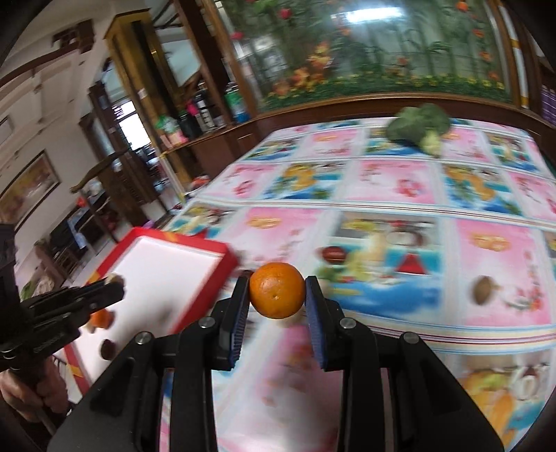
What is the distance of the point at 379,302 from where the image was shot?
146mm

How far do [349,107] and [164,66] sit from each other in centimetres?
183.3

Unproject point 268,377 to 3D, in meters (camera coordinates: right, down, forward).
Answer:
(-0.005, 0.108, 0.128)

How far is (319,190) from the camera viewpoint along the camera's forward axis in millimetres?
296

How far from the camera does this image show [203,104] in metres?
1.475

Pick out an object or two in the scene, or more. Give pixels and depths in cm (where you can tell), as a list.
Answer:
- brown fruit (482, 290)
- tablecloth (399, 180): 25.0 cm
- orange (277, 290): 10.6 cm
- red box (205, 298): 19.1 cm

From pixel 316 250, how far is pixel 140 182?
370.4 centimetres

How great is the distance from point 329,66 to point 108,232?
4.892ft

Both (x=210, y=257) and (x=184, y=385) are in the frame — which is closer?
(x=184, y=385)

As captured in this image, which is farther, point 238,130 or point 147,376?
point 238,130

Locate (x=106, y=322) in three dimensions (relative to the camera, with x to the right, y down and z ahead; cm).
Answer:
(-21.8, 12.1, 19.2)

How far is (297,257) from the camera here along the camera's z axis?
214 millimetres

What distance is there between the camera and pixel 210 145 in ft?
4.674

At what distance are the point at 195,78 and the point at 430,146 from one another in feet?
6.425

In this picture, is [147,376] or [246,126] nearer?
[147,376]

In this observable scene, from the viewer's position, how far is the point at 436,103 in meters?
0.690

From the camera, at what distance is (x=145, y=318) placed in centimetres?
19.8

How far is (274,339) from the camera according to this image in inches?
6.02
